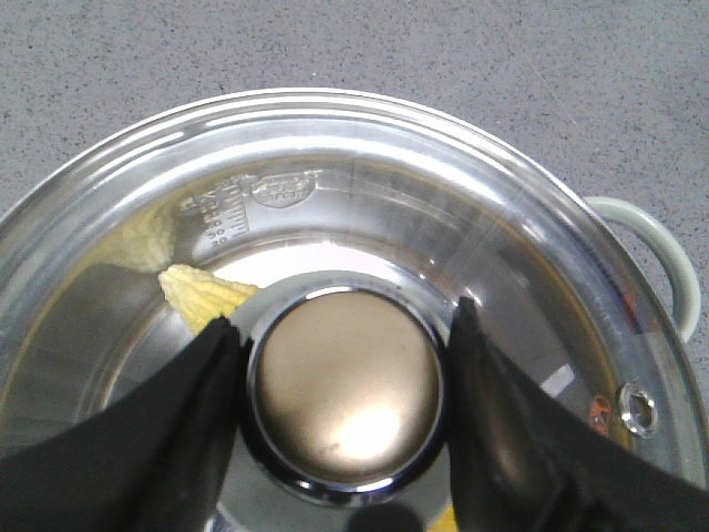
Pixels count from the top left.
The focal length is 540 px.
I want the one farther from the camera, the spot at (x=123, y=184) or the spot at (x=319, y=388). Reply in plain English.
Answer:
The spot at (x=123, y=184), I'd say.
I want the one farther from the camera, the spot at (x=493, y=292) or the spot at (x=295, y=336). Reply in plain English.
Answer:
The spot at (x=493, y=292), I'd say.
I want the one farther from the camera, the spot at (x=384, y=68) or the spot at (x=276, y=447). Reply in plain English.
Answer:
The spot at (x=384, y=68), I'd say.
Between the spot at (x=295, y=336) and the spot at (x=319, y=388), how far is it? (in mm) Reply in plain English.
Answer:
I get 11 mm.
